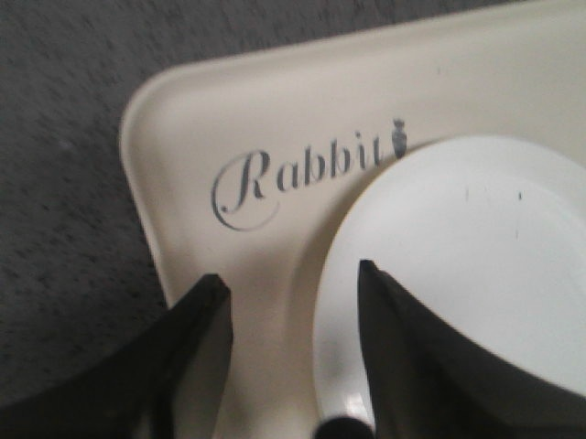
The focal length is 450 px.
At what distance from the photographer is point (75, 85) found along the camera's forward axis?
0.615 ft

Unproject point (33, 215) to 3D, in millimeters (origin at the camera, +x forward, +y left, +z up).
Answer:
(172, 99, -6)

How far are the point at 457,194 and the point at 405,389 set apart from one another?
140 mm

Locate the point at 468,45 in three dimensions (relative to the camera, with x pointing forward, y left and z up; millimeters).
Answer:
(238, -92, 81)

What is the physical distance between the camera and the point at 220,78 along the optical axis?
198 millimetres

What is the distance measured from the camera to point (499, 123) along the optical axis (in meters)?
0.231

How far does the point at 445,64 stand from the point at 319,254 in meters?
0.121

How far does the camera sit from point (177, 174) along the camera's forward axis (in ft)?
0.615

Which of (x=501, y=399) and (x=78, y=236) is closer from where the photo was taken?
(x=501, y=399)

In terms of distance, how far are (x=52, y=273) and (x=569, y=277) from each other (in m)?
0.229

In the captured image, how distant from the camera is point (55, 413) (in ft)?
0.202

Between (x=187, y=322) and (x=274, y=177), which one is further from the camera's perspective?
(x=274, y=177)

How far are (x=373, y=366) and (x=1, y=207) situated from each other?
0.147 metres

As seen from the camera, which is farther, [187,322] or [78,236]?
[78,236]

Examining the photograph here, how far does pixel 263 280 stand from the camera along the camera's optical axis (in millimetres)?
185

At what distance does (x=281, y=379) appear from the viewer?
0.580 feet

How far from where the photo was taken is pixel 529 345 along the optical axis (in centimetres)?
20.5

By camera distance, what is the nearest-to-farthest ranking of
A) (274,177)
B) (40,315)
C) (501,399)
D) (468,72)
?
(501,399), (40,315), (274,177), (468,72)

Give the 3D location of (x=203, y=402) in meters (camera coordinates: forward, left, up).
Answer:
(0.095, 0.019, -0.043)

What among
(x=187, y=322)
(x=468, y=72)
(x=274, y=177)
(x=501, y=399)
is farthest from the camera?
(x=468, y=72)

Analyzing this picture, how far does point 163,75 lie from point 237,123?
36 mm

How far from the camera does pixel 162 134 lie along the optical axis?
0.620 feet

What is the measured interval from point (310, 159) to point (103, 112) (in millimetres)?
90
